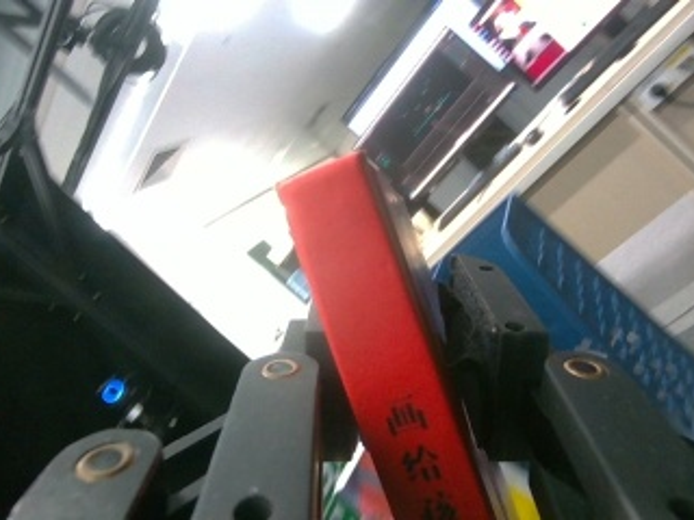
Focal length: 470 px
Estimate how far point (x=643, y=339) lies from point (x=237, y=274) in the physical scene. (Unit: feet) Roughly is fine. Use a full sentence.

A straight line from point (x=237, y=274) to point (x=643, y=339) would be 16 ft long.

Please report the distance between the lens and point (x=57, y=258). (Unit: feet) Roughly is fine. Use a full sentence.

Seen from the camera, point (x=57, y=258) lies at a depth of 5 ft.

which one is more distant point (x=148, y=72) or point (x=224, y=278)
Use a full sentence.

Comparing how far point (x=148, y=72) and point (x=224, y=278) are from the camera, the farther is point (x=224, y=278).

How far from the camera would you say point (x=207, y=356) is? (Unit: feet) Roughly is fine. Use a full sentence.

Seen from the camera, point (x=207, y=356) lies at a depth of 5 ft.

